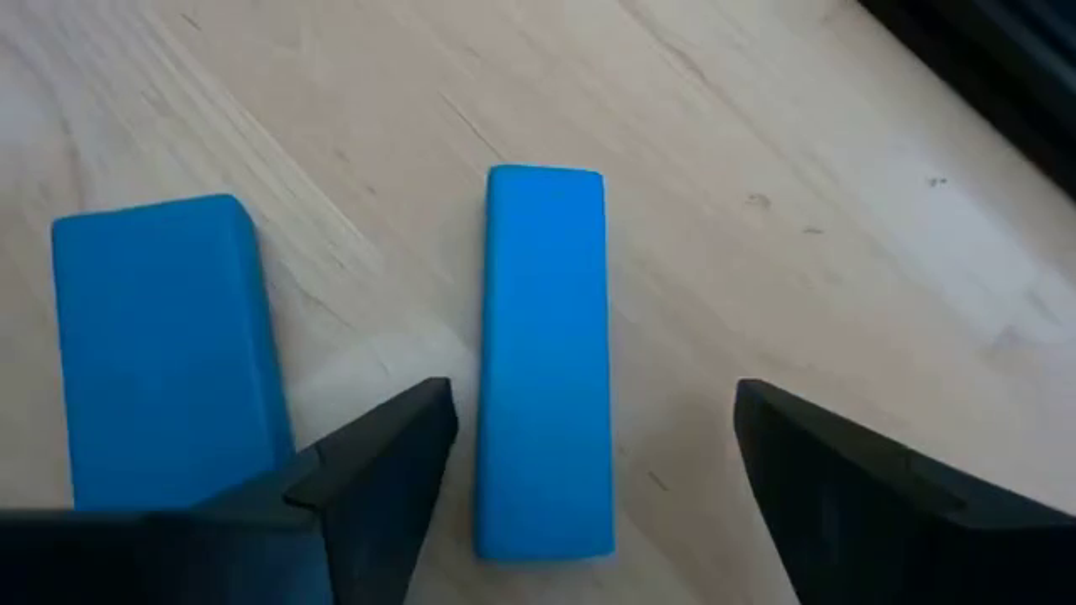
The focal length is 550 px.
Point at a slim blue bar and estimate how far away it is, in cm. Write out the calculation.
Position in the image: (542, 357)
Edge pixels: (544, 167), (544, 560)
Span in pixels = 560 - 167 = 393 px
Real span: about 7.1 cm
Distance from the camera = focal length * real span / span in pixels = 550 * 7.1 / 393 = 9.9 cm
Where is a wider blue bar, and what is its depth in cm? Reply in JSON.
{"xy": [162, 345], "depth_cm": 8.7}
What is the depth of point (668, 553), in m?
0.107
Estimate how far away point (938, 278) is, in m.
0.137
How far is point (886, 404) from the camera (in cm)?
12.5
